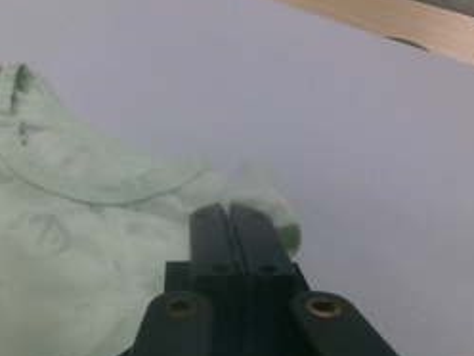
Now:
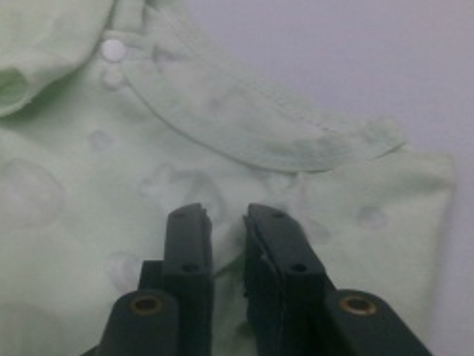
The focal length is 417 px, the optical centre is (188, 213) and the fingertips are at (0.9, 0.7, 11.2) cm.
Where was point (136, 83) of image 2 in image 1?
[3, 153]
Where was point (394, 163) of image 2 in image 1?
[199, 185]
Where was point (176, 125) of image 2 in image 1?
[33, 181]
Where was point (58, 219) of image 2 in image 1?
out of view
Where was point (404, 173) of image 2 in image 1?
[206, 192]
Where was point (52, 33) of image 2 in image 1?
out of view
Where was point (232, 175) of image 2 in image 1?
[75, 212]
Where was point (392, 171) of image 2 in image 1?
[198, 192]
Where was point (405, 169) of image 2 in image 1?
[208, 189]
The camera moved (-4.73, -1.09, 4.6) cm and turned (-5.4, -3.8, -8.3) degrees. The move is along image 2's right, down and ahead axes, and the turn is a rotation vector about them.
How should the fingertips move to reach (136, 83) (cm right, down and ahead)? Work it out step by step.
Match in image 1: (3, 153)
Lens distortion: small
With the camera's turn undone = (3, 153) rotated by (5.4, 3.8, 8.3) degrees = (45, 90)
Shift in x = 45 − 136 = -91 px
Pixels from centre = 45 − 188 = -143 px
Depth = (focal length × move right − pixels from centre × move ahead) / shift = (417 × (-4.73) − (-143) × 4.6) / (-91) = (-1972.41 − (-657.8)) / (-91) = -1314.61 / (-91) = 14.4 cm
Right of the camera = (x − centre x) × depth / focal length = (136 − 188) × 14.4 / 417 = -1.8 cm
Down from the camera = (y − centre y) × depth / focal length = (83 − 213) × 14.4 / 417 = -4.5 cm
From the fingertips = (right, down, depth) − fingertips = (-1.8, -4.5, 14.4) − (0.9, 0.7, 11.2) = (-2.7, -5.2, 3.2) cm
If I closed now, would that point be between the fingertips? no
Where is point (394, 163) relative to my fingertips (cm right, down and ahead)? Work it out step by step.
Match in image 1: (199, 185)
Lens distortion: small
With the camera's turn undone = (199, 185) rotated by (5.4, 3.8, 8.3) degrees = (234, 149)
Shift in x = 234 − 394 = -160 px
Pixels from centre = 234 − 188 = 46 px
Depth = (focal length × move right − pixels from centre × move ahead) / shift = (417 × (-4.73) − 46 × 4.6) / (-160) = (-1972.41 − 211.6) / (-160) = -2184.01 / (-160) = 13.7 cm
Right of the camera = (x − centre x) × depth / focal length = (394 − 188) × 13.7 / 417 = 6.8 cm
Down from the camera = (y − centre y) × depth / focal length = (163 − 213) × 13.7 / 417 = -1.6 cm
From the fingertips = (right, down, depth) − fingertips = (6.8, -1.6, 13.7) − (0.9, 0.7, 11.2) = (5.9, -2.3, 2.5) cm
If I closed now, would that point be between the fingertips? no
